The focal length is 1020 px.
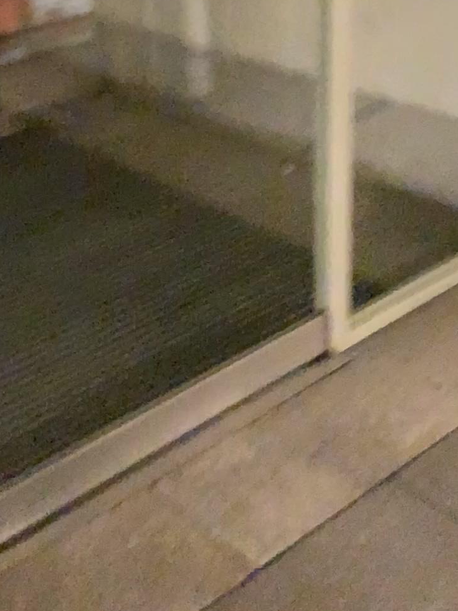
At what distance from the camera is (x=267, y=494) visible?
2033mm

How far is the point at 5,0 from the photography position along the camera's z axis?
4.13 metres

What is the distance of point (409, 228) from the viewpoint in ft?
9.65

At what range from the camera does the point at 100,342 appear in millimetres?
2516

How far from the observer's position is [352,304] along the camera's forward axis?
261 centimetres

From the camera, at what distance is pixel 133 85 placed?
4.01 m

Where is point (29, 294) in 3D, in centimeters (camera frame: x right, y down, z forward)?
(-53, -3, 272)

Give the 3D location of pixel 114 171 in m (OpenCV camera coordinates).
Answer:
(-0.39, -0.45, 3.41)

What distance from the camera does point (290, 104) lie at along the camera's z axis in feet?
11.2

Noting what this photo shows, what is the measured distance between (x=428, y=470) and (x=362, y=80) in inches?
54.7

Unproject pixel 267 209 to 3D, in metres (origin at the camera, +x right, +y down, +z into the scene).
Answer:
(0.12, -0.29, 3.10)

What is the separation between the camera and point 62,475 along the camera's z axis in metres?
1.95

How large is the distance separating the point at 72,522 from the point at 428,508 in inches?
26.6

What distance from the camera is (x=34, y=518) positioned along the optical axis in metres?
1.96
